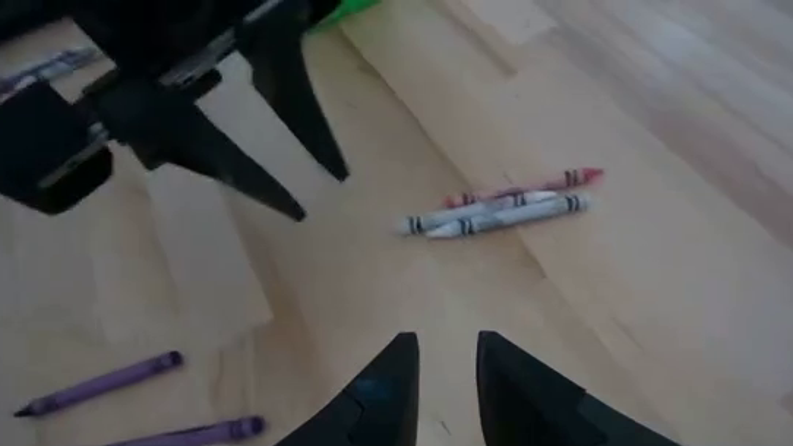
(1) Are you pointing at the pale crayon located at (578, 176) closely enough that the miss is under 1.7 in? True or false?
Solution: False
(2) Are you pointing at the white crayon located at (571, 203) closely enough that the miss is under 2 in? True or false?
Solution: False
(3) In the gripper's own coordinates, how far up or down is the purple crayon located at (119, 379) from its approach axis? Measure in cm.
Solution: 9.3 cm down
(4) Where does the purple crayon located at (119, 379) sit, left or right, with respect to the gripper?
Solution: Left
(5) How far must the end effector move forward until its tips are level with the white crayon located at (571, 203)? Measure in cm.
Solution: 16.8 cm
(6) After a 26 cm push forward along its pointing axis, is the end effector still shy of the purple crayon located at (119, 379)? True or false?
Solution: False
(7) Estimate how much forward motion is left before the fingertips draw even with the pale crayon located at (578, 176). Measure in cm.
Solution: 18.3 cm
